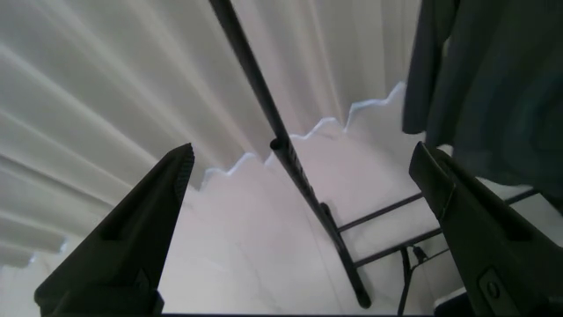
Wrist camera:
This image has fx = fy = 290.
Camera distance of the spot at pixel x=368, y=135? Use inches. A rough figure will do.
50 in
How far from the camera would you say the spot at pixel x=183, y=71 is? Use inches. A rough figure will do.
37 in
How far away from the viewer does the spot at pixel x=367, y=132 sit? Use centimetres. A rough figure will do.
129 cm
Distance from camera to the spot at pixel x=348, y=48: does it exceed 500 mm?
yes
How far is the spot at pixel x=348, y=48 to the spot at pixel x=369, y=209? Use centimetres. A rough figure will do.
62 cm
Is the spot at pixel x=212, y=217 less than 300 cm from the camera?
yes
